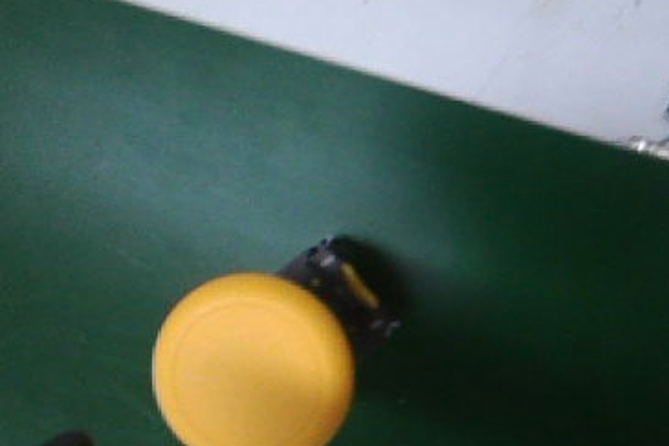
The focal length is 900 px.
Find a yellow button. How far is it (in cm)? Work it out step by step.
Pixel: (252, 364)
Edges: (153, 373), (352, 373)
Apparent size = 352 - 153 = 199 px
Actual size: about 3.7 cm
Distance from the camera = focal length * actual size / apparent size = 900 * 3.7 / 199 = 16.7 cm
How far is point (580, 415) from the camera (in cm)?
23.6
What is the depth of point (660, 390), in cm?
23.4
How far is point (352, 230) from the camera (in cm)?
23.7
